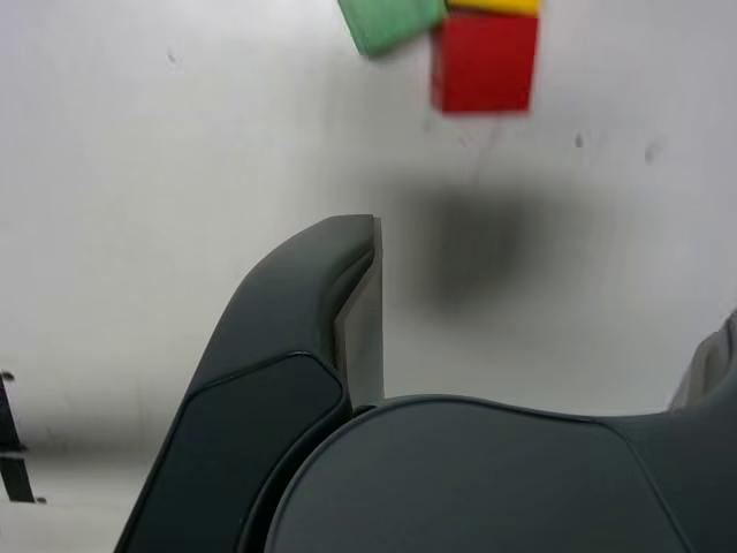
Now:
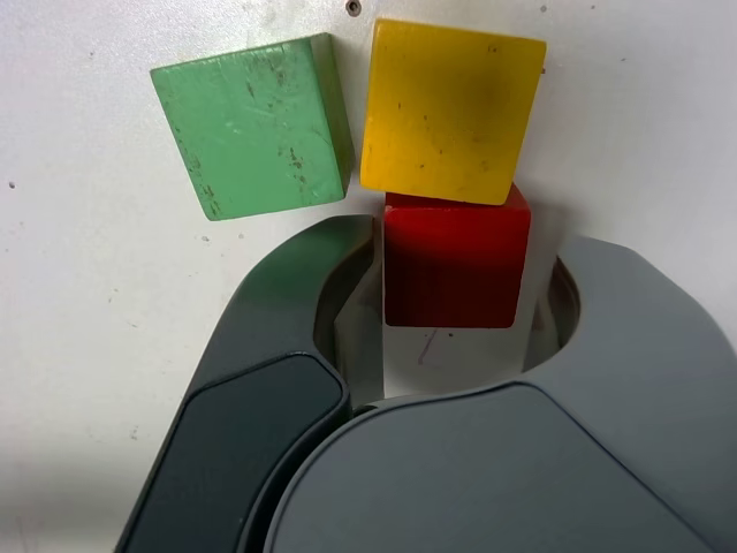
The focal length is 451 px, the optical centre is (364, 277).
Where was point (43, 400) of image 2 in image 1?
[163, 244]
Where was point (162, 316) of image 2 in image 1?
[265, 147]
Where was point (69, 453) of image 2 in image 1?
[180, 299]
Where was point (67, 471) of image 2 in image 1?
[177, 320]
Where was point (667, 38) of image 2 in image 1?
out of view
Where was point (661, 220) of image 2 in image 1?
[631, 19]
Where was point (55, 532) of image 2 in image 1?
[163, 391]
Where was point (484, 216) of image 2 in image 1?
out of view
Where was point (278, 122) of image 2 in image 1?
out of view
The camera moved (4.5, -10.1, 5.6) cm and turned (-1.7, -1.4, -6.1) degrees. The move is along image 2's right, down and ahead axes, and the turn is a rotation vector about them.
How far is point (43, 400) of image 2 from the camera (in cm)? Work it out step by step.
In image 1: (163, 244)
Lens distortion: small
With the camera's turn undone = (163, 244) rotated by (1.7, 1.4, 6.1) degrees = (181, 210)
Disparity in y = 210 − 400 = -190 px
Pixels from centre = 210 − 277 = -67 px
Depth = (focal length × move down − pixels from centre × move ahead) / disparity = (451 × (-10.1) − (-67) × 5.6) / (-190) = (-4555.1 − (-375.2)) / (-190) = -4179.9 / (-190) = 22.0 cm
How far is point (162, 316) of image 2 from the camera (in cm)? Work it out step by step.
In image 1: (265, 147)
Lens distortion: small
With the camera's turn undone = (265, 147) rotated by (1.7, 1.4, 6.1) degrees = (291, 124)
Disparity in y = 124 − 316 = -192 px
Pixels from centre = 124 − 277 = -153 px
Depth = (focal length × move down − pixels from centre × move ahead) / disparity = (451 × (-10.1) − (-153) × 5.6) / (-192) = (-4555.1 − (-856.8)) / (-192) = -3698.3 / (-192) = 19.3 cm
